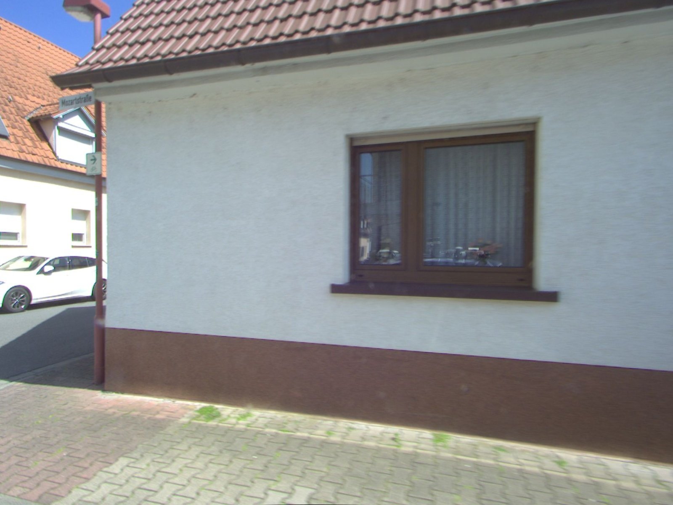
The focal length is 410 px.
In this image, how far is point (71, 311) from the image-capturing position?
32.7 ft

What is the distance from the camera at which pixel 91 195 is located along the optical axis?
49.8ft

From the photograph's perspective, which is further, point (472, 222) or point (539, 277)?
point (472, 222)

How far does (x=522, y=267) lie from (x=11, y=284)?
11.5 meters

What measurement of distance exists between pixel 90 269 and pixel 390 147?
11648mm

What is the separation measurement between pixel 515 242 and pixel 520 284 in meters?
0.47

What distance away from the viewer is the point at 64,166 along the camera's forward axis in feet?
45.6

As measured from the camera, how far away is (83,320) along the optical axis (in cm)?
861

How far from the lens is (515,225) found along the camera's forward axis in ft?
12.6

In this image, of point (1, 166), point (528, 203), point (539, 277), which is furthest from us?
point (1, 166)

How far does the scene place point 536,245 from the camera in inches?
138

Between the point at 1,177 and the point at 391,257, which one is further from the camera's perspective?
the point at 1,177

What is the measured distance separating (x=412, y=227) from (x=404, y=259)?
0.93 ft

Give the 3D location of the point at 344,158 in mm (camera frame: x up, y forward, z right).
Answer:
(814, 3727, 76)

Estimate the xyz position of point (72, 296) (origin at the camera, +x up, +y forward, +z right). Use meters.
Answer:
(-1.23, 11.64, -7.71)

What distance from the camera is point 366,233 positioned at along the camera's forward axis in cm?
422

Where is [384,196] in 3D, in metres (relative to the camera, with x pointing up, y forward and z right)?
(0.54, 4.17, 0.48)

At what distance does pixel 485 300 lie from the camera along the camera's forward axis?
10.9 ft

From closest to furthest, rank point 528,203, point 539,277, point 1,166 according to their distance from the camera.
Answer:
point 539,277, point 528,203, point 1,166

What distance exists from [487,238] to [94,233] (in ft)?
51.2

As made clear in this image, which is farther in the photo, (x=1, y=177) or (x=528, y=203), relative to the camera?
(x=1, y=177)

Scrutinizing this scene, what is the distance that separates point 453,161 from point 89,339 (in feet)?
21.5

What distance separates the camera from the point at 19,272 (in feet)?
33.8
